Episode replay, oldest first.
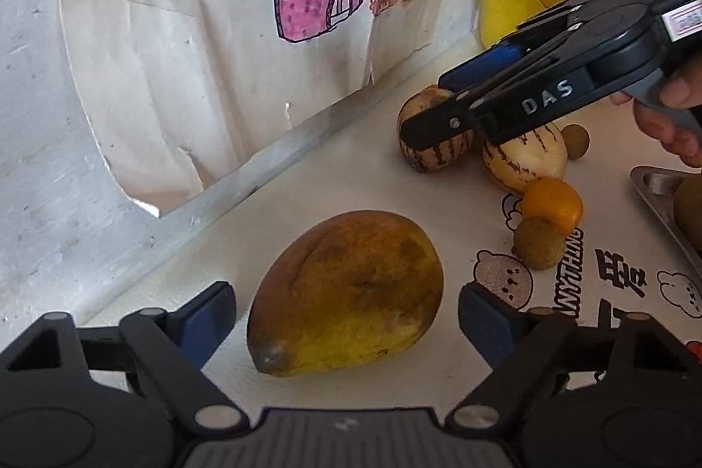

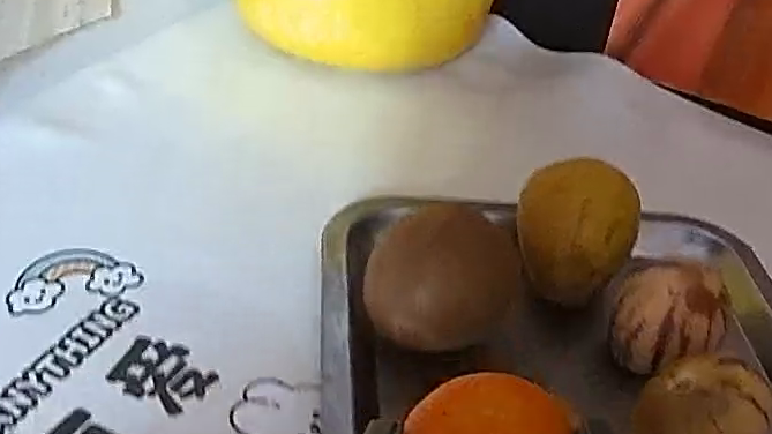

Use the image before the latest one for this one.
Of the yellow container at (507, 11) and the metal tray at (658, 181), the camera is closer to the metal tray.
